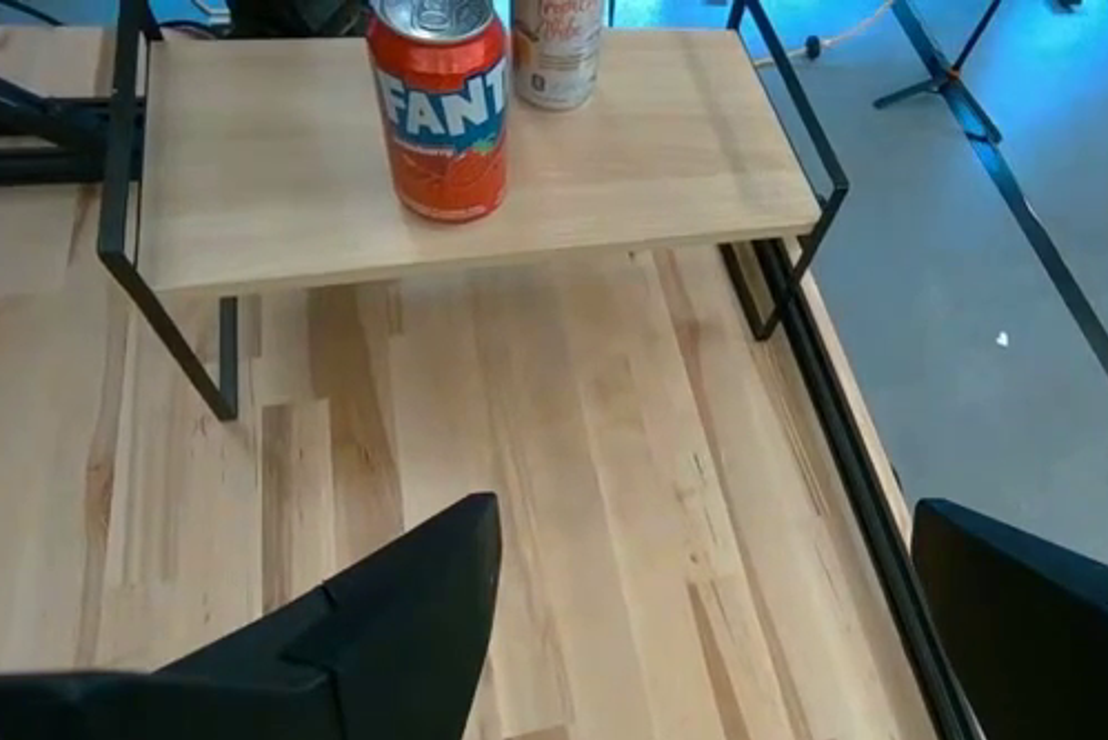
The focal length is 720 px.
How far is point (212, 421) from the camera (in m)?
0.49
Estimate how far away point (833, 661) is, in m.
0.49
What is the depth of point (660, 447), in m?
0.54
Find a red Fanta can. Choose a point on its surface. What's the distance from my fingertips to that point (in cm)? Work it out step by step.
Where the fingertips would meet: at (728, 523), depth ≈ 10.9 cm
Red Fanta can: at (434, 36), depth ≈ 32.2 cm
Forward = object depth - fingertip depth = 32.2 - 10.9 = 21.3 cm
Right of the fingertips ≈ -11.1 cm
Down from the fingertips ≈ -18.2 cm
Distance = √(forward² + right² + down²) = √(21.3² + (-11.1)² + (-18.2)²) = 30.1 cm
